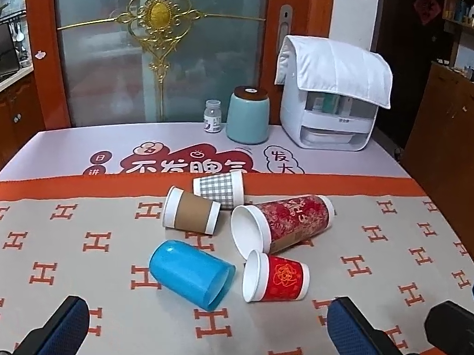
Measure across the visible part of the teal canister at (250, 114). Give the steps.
Actual size ≈ 10.8 cm
Edge pixels: (227, 114), (269, 115)
Size in pixels = sqrt((269 - 227)^2 + (115 - 114)^2) = 42 px
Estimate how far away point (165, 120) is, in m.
0.880
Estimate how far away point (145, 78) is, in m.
0.774
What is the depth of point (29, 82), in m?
1.751
